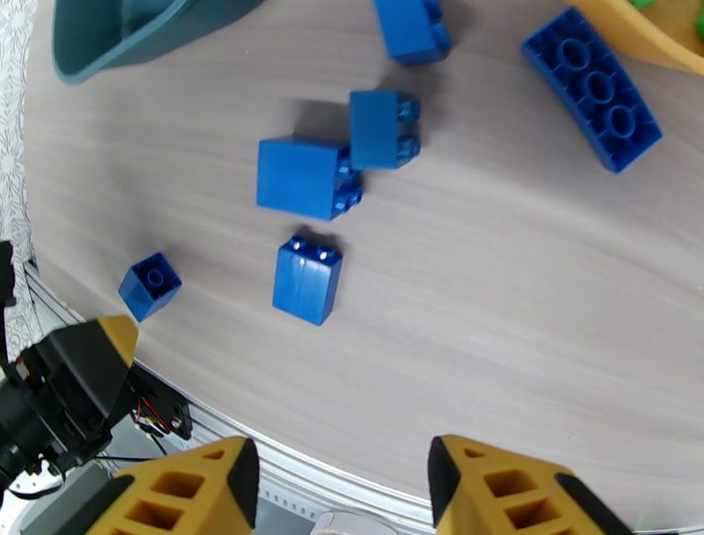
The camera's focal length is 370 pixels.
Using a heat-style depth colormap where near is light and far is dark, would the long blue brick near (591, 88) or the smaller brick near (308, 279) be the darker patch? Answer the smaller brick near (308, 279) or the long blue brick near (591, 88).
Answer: The smaller brick
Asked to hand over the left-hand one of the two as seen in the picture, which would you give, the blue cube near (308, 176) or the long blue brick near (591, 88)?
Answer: The blue cube
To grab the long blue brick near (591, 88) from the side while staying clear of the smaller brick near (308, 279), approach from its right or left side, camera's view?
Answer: Right
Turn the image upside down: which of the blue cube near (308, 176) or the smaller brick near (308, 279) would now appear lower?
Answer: The blue cube
